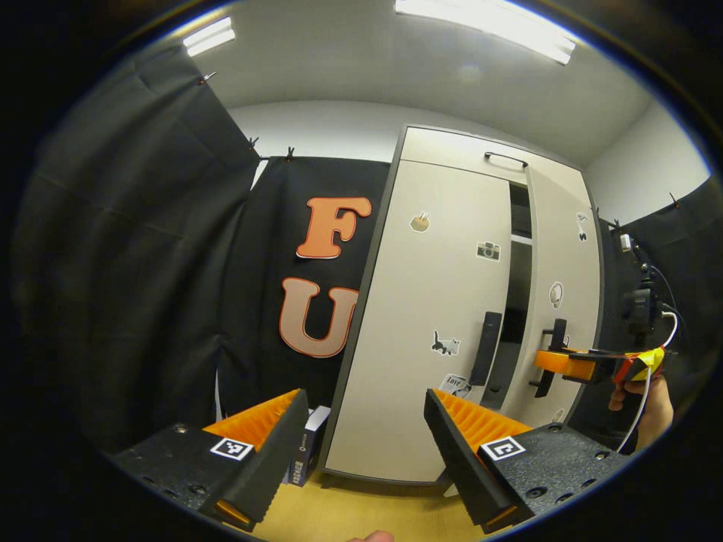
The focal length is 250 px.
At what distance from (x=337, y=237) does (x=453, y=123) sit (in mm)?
1698

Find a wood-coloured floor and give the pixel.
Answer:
(355,512)

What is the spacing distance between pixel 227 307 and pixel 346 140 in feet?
4.617

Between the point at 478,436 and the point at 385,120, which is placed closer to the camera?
the point at 478,436

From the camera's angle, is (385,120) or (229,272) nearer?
(229,272)

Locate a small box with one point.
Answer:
[306,449]

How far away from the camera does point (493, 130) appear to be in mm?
1564

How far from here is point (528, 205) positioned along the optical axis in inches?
19.44

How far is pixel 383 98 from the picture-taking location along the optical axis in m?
1.544

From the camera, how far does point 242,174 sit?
0.835m

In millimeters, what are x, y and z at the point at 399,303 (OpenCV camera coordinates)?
(63, 62, 393)

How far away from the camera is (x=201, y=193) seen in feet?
1.984

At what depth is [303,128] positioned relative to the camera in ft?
4.920

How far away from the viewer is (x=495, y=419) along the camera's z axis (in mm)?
84

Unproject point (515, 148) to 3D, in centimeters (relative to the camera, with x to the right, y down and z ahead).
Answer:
(39.1, -36.1, 45.0)

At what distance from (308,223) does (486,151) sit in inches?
26.11

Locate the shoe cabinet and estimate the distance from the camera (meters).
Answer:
(446, 316), 0.380 meters

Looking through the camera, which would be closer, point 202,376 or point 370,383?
point 370,383

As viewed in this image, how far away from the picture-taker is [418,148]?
0.490 meters

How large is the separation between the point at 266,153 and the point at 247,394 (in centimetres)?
127.4
